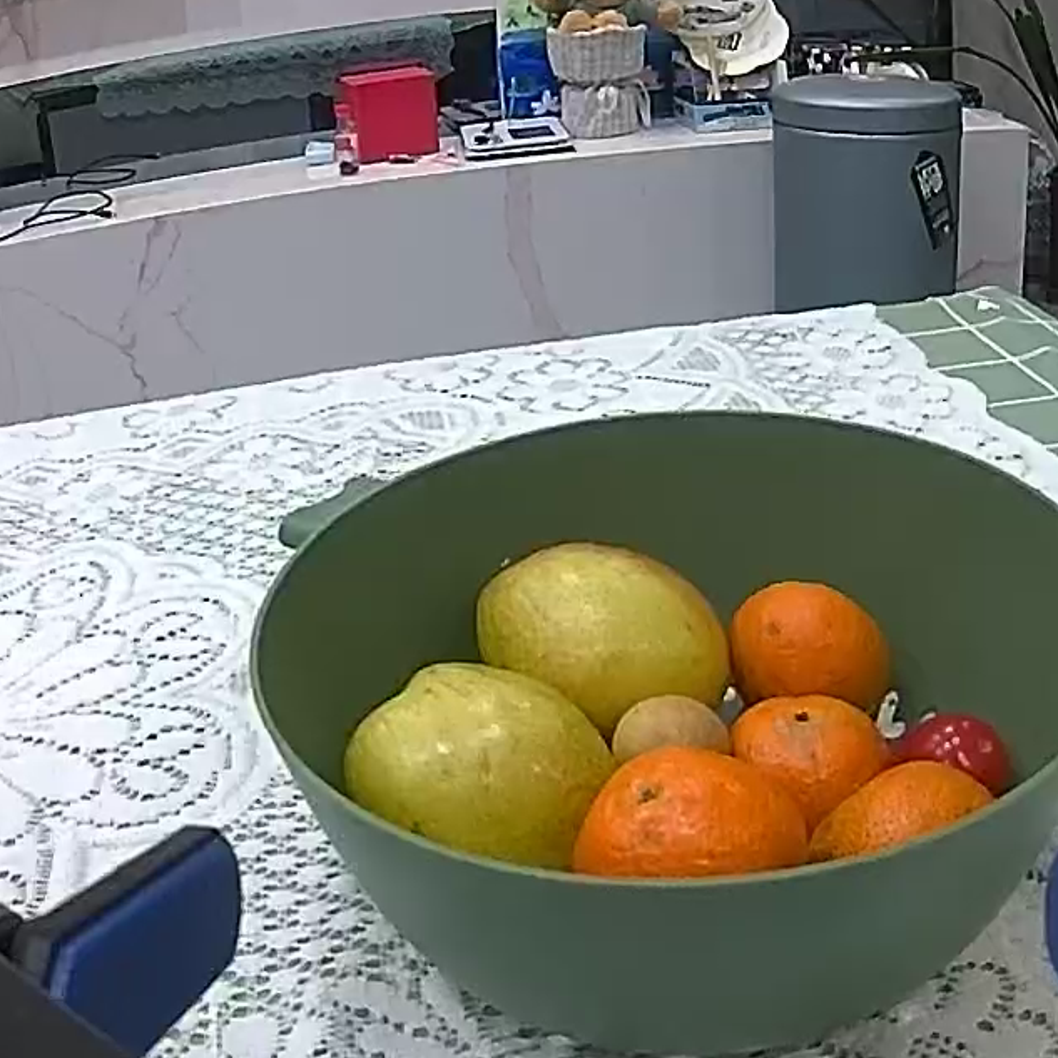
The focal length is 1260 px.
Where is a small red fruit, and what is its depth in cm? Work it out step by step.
Position in the image: (958, 742)
Opposite edges: (906, 729), (1009, 764)
Size in pixels = sqrt((1009 - 906)^2 + (764 - 729)^2) = 109 px
Actual size: about 2.7 cm
Depth = focal length * actual size / size in pixels = 1260 * 2.7 / 109 = 31.2 cm
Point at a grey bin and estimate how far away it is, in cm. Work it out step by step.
Position in the image: (864, 221)
Opposite edges: (775, 192), (959, 190)
Size in pixels = sqrt((959 - 775)^2 + (192 - 190)^2) = 184 px
Actual size: about 23.8 cm
Depth = focal length * actual size / size in pixels = 1260 * 23.8 / 184 = 163.0 cm
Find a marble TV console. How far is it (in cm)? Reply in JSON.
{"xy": [243, 274], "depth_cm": 159.8}
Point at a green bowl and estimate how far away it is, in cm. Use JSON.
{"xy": [1003, 614], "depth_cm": 31.8}
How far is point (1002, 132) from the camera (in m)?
1.76
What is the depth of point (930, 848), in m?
0.21
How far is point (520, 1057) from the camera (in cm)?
26.4
